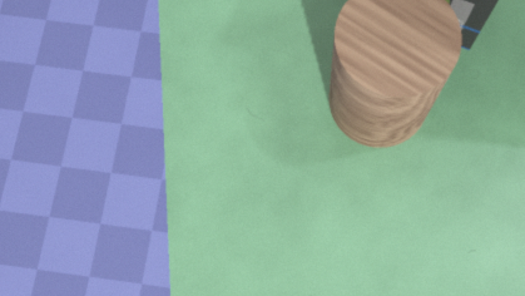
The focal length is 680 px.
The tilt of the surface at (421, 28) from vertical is 90°.
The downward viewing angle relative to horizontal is 75°.
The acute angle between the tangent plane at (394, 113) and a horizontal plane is 90°.
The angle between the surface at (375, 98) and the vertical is 1°.
